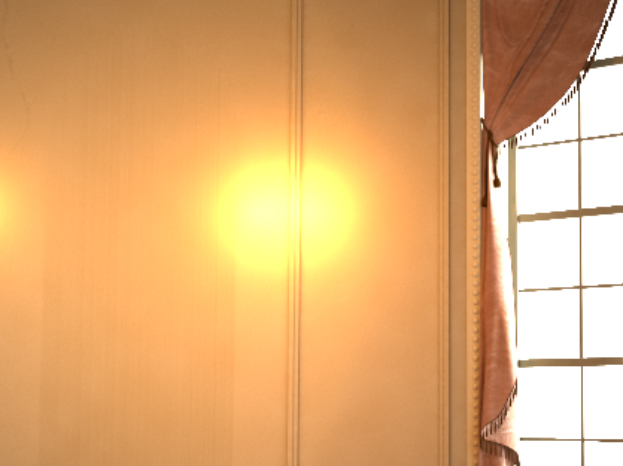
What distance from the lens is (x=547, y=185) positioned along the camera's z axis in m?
5.68

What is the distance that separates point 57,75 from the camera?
19.4 feet

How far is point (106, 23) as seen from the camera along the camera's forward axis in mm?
5958

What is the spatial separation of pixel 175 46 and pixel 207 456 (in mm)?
1829

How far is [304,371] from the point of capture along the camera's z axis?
18.6 ft

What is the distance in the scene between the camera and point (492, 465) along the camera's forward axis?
5.30 m

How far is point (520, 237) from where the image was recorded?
572 cm

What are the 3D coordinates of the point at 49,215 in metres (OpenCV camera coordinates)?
(-1.15, -0.08, 5.80)

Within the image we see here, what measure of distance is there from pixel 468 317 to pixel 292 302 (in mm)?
761

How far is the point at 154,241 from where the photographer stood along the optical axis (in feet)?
19.1

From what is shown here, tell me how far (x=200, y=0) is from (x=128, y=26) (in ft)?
1.12

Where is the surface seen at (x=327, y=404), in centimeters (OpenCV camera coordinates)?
(7, 73, 564)

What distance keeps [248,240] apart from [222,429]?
83 centimetres

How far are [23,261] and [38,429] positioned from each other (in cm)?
74

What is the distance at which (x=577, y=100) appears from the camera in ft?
18.5

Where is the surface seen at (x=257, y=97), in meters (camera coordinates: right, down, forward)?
(-0.24, -0.60, 5.89)

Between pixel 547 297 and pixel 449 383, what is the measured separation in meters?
0.57

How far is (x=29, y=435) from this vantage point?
5642mm
